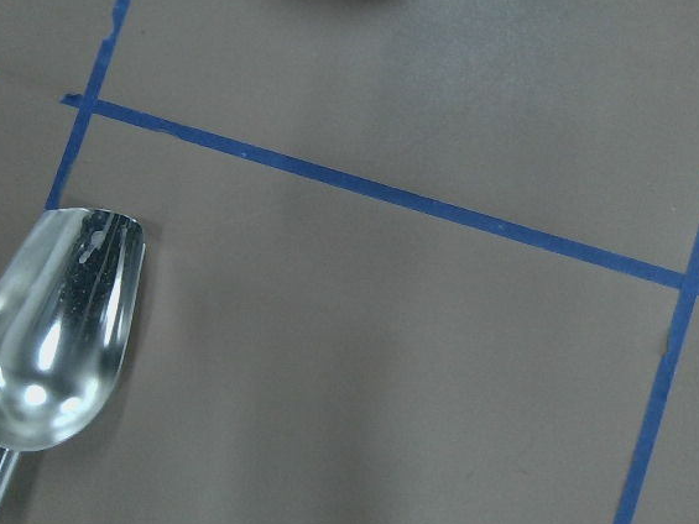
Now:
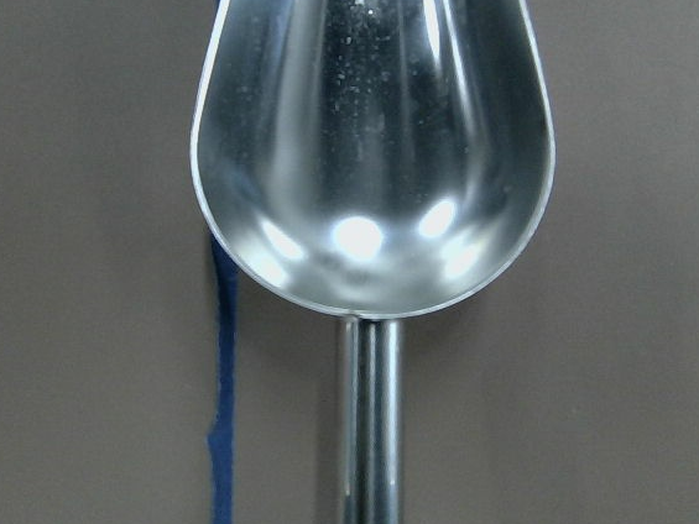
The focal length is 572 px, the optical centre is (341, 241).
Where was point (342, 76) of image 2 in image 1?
[70, 310]
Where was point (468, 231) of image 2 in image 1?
[82, 414]
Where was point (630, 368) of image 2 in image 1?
[174, 506]
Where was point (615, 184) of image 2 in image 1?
[195, 405]
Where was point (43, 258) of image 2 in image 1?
out of view
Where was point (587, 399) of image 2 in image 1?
[147, 515]
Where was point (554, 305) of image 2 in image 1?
[145, 460]
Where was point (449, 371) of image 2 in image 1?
[82, 477]
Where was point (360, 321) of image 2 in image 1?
[1, 445]
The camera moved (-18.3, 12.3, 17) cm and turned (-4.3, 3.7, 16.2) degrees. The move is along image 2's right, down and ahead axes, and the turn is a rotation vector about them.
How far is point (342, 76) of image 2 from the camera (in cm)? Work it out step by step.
Match in image 1: (70, 310)
Lens distortion: small
Without the rotation = (70, 310) rotated by (4.3, -3.7, -16.2) degrees = (52, 348)
Parallax in x = 52 - 342 = -290 px
Pixels from centre = 52 - 341 = -289 px
Depth = (focal length * move right - pixels from centre * move ahead) / parallax = (572 * (-18.3) - (-289) * 17) / (-290) = (-10467.6 - (-4913)) / (-290) = -5554.6 / (-290) = 19.2 cm
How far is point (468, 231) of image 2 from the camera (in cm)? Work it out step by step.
Match in image 1: (82, 414)
Lens distortion: small
Without the rotation = (82, 414) rotated by (4.3, -3.7, -16.2) degrees = (97, 443)
Parallax in x = 97 - 468 = -371 px
Pixels from centre = 97 - 341 = -244 px
Depth = (focal length * move right - pixels from centre * move ahead) / parallax = (572 * (-18.3) - (-244) * 17) / (-371) = (-10467.6 - (-4148)) / (-371) = -6319.6 / (-371) = 17.0 cm
